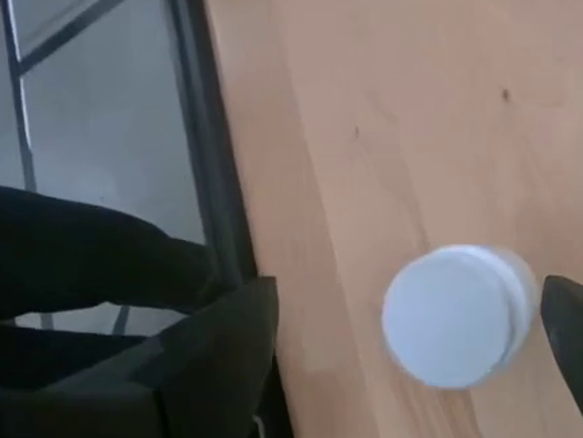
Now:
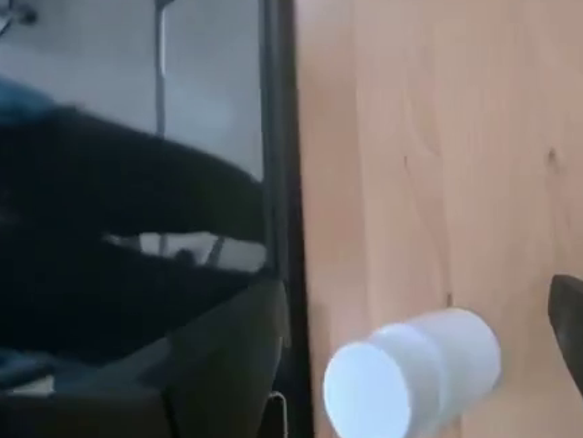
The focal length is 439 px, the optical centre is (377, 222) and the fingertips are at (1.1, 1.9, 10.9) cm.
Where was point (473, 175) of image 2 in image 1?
[429, 130]
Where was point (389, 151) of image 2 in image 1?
[336, 126]
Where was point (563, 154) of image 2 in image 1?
[514, 91]
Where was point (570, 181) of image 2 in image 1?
[528, 114]
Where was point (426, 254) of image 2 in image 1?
[395, 218]
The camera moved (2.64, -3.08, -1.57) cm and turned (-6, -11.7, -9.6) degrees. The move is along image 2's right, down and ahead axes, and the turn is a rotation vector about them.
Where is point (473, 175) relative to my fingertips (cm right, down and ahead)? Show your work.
In image 1: (429, 130)
Lens distortion: small
Corrected for the turn = (429, 130) rotated by (6, 11.7, 9.6) degrees = (546, 94)
Disparity in y = 94 − 175 = -81 px
Pixels from centre = 94 − 222 = -128 px
Depth = (focal length × move down − pixels from centre × move ahead) ÷ disparity = (439 × (-3.08) − (-128) × (-1.57)) ÷ (-81) = (-1352.12 − 200.96) ÷ (-81) = -1553.08 ÷ (-81) = 19.2 cm
Right of the camera = (x − centre x) × depth ÷ focal length = (473 − 377) × 19.2 ÷ 439 = 4.2 cm
Down from the camera = (y − centre y) × depth ÷ focal length = (175 − 222) × 19.2 ÷ 439 = -2.1 cm
From the fingertips = (right, down, depth) − fingertips = (4.2, -2.1, 19.2) − (1.1, 1.9, 10.9) = (3.1, -4.0, 8.3) cm
Between the fingers? no
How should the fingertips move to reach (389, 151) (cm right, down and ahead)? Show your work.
In image 1: (336, 126)
Lens distortion: small
Corrected for the turn = (336, 126) rotated by (6, 11.7, 9.6) degrees = (447, 78)
Disparity in y = 78 − 151 = -73 px
Pixels from centre = 78 − 222 = -144 px
Depth = (focal length × move down − pixels from centre × move ahead) ÷ disparity = (439 × (-3.08) − (-144) × (-1.57)) ÷ (-73) = (-1352.12 − 226.08) ÷ (-73) = -1578.2 ÷ (-73) = 21.6 cm
Right of the camera = (x − centre x) × depth ÷ focal length = (389 − 377) × 21.6 ÷ 439 = 0.6 cm
Down from the camera = (y − centre y) × depth ÷ focal length = (151 − 222) × 21.6 ÷ 439 = -3.5 cm
From the fingertips = (right, down, depth) − fingertips = (0.6, -3.5, 21.6) − (1.1, 1.9, 10.9) = (-0.5, -5.4, 10.7) cm
Between the fingers? no
